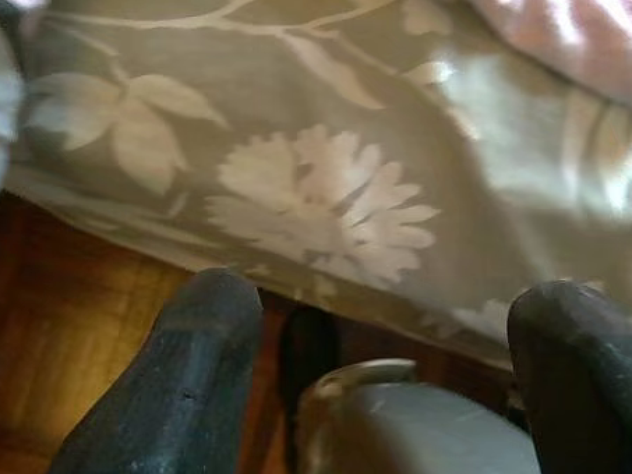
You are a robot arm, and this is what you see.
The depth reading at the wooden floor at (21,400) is 63.9 centimetres.
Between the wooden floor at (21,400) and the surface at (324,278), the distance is 49.3 centimetres.
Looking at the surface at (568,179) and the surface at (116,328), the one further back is the surface at (116,328).
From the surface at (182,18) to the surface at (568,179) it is 18.1 centimetres.
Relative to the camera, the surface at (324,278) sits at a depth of 31.9 centimetres.
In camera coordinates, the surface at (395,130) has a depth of 25.1 centimetres.
